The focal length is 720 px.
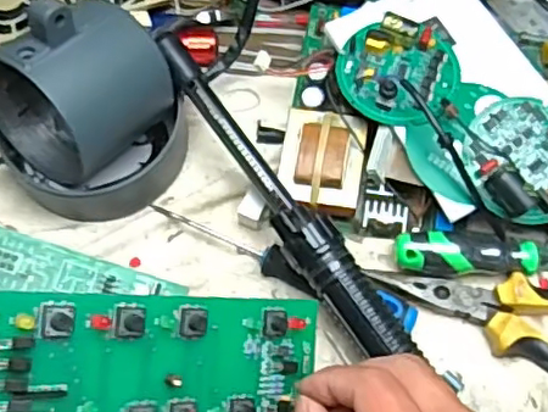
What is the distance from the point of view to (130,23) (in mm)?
388

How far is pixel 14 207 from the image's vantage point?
0.439 m

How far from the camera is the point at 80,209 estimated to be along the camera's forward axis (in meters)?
0.436

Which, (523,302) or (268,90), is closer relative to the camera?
(523,302)

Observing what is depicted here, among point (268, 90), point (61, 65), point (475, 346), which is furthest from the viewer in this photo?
point (268, 90)

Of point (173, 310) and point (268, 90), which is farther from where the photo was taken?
point (268, 90)

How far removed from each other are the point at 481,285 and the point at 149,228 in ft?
0.642

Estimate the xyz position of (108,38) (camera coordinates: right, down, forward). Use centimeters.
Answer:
(-8.7, -8.8, 38.0)

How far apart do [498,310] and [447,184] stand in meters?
0.074

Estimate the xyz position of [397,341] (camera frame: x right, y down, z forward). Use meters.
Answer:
(0.063, 0.069, 0.371)

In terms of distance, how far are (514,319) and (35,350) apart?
247mm

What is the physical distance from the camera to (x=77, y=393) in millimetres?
288

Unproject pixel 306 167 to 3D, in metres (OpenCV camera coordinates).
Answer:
(0.018, -0.022, 0.412)

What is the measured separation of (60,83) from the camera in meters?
0.363

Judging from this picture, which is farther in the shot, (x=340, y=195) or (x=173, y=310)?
(x=340, y=195)

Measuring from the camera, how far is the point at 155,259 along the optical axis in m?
0.426

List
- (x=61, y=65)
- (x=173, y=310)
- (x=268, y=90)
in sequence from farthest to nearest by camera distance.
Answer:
(x=268, y=90), (x=61, y=65), (x=173, y=310)

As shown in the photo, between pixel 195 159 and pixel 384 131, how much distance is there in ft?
0.396

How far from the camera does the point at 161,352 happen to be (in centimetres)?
31.0

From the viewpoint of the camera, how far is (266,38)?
50.6cm

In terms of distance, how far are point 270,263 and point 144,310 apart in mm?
119

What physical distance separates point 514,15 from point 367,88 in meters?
0.143

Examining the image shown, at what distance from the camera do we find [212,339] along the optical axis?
1.066 ft
